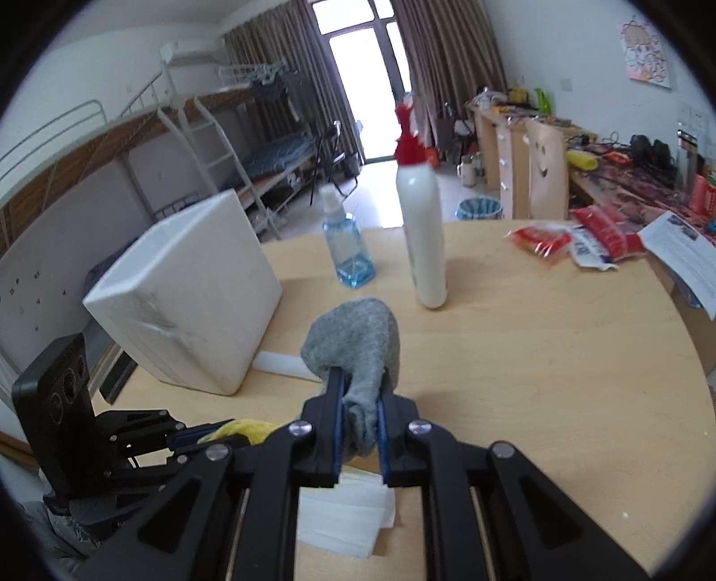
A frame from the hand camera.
(1) A rope from the camera is just long enough to reach the grey sock at 356,338. Would it reach the white foam tube too?
Solution: No
(2) Towing the grey sock at 356,338 and the blue sanitizer bottle at 351,261 away from the lens together, is the grey sock at 356,338 the trailing one?
Solution: Yes
(3) Treating the image as a 2D array with row 0 at the bottom, is the blue sanitizer bottle at 351,261 in a lower-numbered row than the white foam tube?
Solution: No
